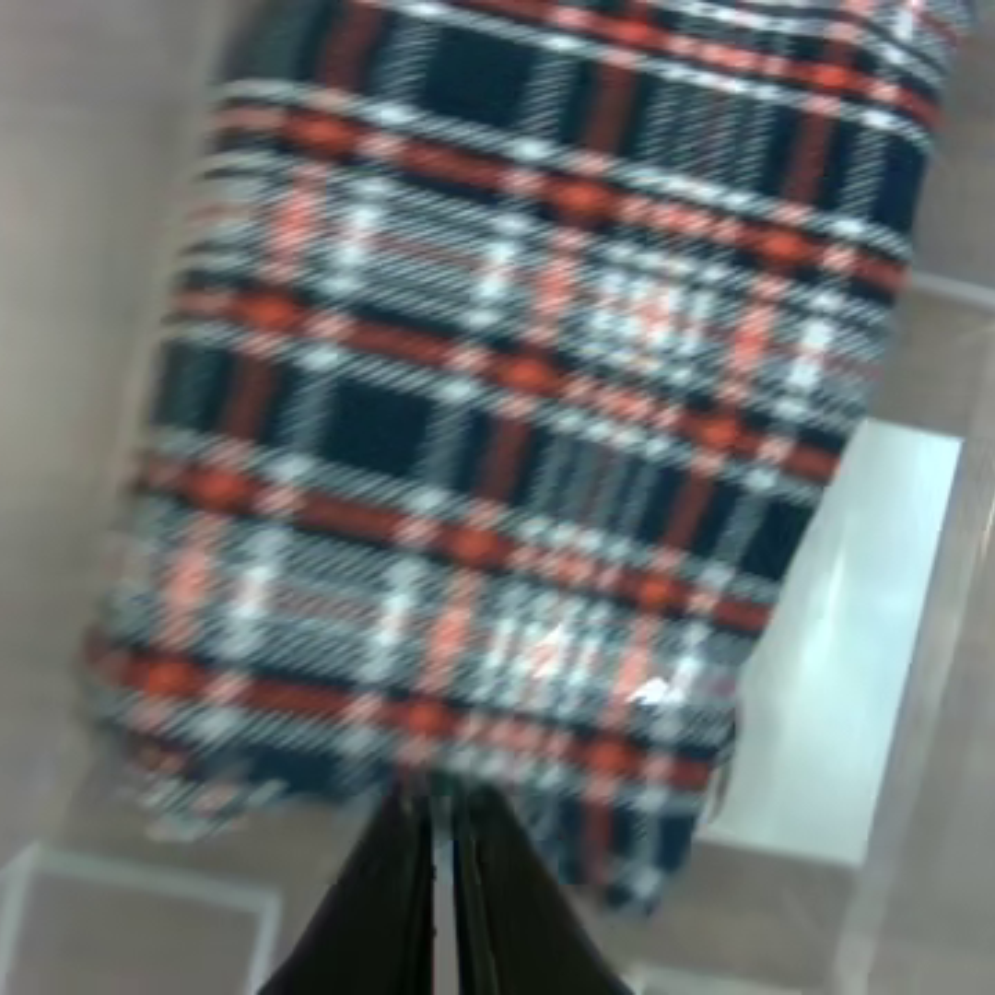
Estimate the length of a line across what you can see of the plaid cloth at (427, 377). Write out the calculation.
Real size ≈ 13.6 cm
Edges: (171, 317), (833, 472)
Size in the image = √((833 - 171)² + (472 - 317)²) = 680 px
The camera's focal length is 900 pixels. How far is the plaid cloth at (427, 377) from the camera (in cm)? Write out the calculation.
Distance = focal length × real size / size in the image = 900 × 13.6 / 680 = 18.0 cm
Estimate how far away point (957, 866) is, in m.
0.261
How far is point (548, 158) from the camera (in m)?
0.179
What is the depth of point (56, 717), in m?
0.245
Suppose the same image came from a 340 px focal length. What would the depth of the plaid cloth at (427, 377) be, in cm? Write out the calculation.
Distance = focal length × real size / size in the image = 340 × 13.6 / 680 = 6.8 cm
